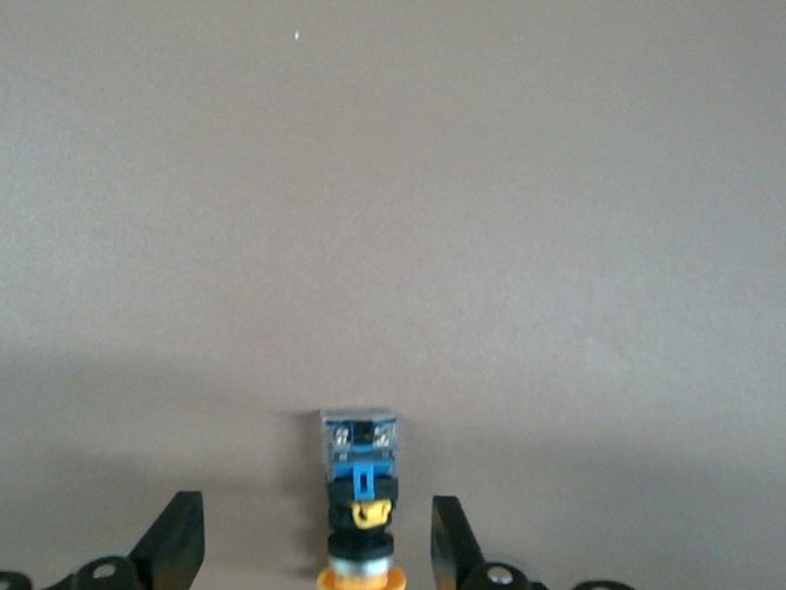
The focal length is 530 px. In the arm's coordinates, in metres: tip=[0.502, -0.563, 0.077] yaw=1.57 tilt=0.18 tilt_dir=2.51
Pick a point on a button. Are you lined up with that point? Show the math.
Button: at (362, 521)
Going straight down, the gripper lands at: (310, 480)
Gap right in the image ≈ 0.019 m
Gap up in the image ≈ -0.010 m
Image right, in the arm's axes = (cos(yaw), sin(yaw)) = (cos(1.57), sin(1.57)) = (0.001, 1.000)
Image up, in the arm's axes = (-sin(yaw), cos(yaw)) = (-1.000, 0.001)
Move = gap right × image right + gap up × image up = 0.019 × (0.001, 1.000) + (-0.010) × (-1.000, 0.001) = (0.010, 0.019) m
Goal = tip + move = (0.502, -0.563) + (0.010, 0.019) = (0.512, -0.544) m
Length of the move = √(0.010² + 0.019²) = 0.021 m
Lined up (within 0.02 m)? 0.021 ≥ 0.02, so no
